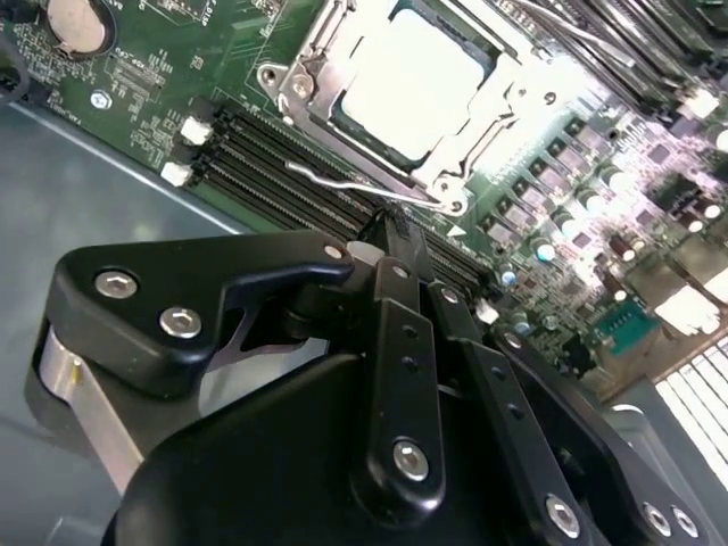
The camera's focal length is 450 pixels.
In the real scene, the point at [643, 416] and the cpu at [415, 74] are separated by 0.177m, point to point.
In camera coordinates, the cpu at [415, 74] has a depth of 0.166m.
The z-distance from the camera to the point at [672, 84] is 0.166m.
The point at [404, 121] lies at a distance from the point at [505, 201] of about 0.060m.
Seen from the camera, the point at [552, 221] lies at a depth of 0.204m.
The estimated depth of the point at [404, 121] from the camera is 0.175m.
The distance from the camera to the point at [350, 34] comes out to 0.161m.
